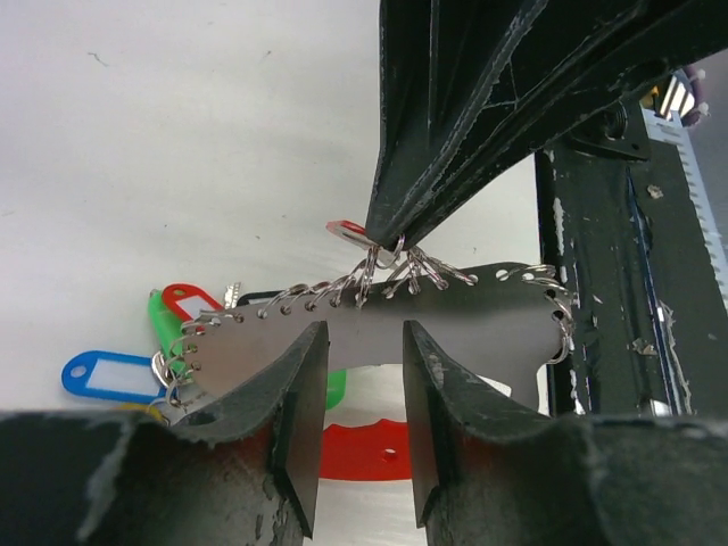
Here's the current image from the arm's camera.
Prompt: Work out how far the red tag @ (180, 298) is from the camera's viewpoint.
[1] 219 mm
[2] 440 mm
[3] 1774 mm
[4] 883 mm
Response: 1

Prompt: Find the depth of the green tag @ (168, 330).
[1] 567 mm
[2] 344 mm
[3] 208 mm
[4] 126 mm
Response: 3

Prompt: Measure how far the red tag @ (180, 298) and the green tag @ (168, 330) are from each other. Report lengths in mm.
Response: 18 mm

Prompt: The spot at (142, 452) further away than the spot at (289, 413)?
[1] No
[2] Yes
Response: 1

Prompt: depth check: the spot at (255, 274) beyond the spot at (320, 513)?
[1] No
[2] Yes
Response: 2

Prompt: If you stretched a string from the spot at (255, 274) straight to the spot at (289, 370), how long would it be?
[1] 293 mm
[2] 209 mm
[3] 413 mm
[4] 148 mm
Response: 4

